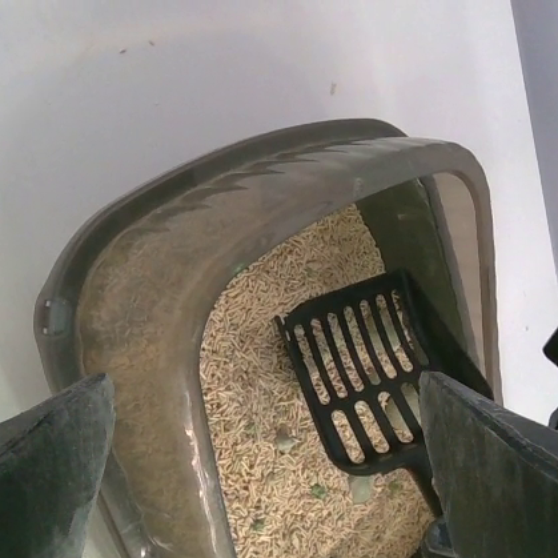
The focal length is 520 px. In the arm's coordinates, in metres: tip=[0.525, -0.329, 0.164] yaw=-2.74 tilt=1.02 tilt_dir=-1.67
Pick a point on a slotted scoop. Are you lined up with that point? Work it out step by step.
Slotted scoop: at (362, 342)
Spot straight below the gripper: (201, 373)
Offset right in the image ≈ 0.149 m
Offset up in the image ≈ 0.000 m
Image right, in the arm's axes = (cos(yaw), sin(yaw)) = (cos(-2.74), sin(-2.74)) = (-0.920, -0.391)
Image up, in the arm's axes = (-sin(yaw), cos(yaw)) = (0.391, -0.920)
Move = offset right × image right + offset up × image up = 0.149 × (-0.920, -0.391) + 0.000 × (0.391, -0.920) = (-0.137, -0.058) m
Target = tip + move = (0.525, -0.329) + (-0.137, -0.058) = (0.388, -0.387) m
Distance to move = √((-0.137)² + (-0.058)²) = 0.149 m
Lined up (within 0.02 m)? 0.149 ≥ 0.02, so no
